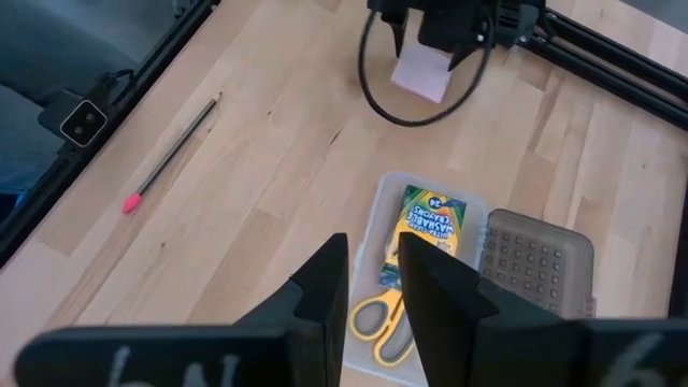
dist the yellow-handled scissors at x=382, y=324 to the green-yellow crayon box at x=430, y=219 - 130 mm
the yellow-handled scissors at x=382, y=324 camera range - 392 mm
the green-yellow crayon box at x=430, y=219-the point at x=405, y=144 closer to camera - The green-yellow crayon box at x=430, y=219
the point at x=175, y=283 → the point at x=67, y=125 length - 200 mm
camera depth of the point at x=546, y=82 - 522 mm
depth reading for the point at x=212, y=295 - 379 mm
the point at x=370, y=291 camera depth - 401 mm
